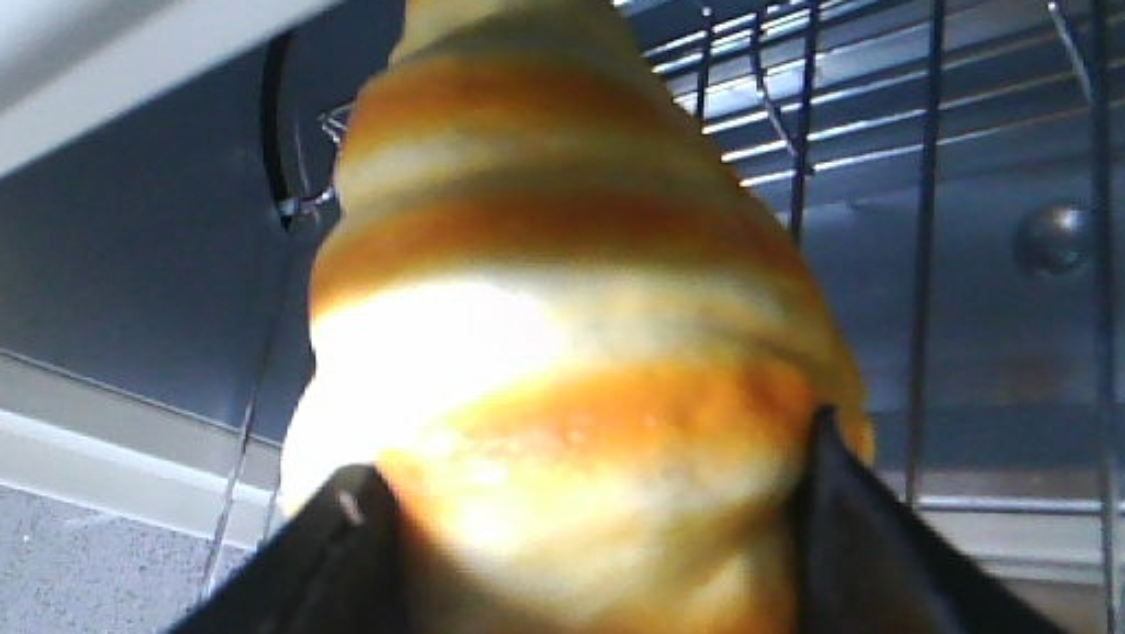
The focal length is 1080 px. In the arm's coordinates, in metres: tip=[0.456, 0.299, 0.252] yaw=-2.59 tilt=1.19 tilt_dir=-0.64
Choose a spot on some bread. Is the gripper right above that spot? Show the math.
Bread: at (582, 354)
Spot straight below the gripper: (599, 538)
Offset right in the picture ≈ 0.018 m
Offset up in the picture ≈ 0.006 m
Picture right, in the arm's axes = (cos(yaw), sin(yaw)) = (cos(-2.59), sin(-2.59)) = (-0.852, -0.524)
Picture up, in the arm's axes = (-sin(yaw), cos(yaw)) = (0.524, -0.852)
Move = offset right × picture right + offset up × picture up = 0.018 × (-0.852, -0.524) + 0.006 × (0.524, -0.852) = (-0.012, -0.015) m
Goal = tip + move = (0.456, 0.299) + (-0.012, -0.015) = (0.444, 0.284) m
Distance to move = √((-0.012)² + (-0.015)²) = 0.019 m
Lined up (within 0.02 m)? 0.019 < 0.02, so yes
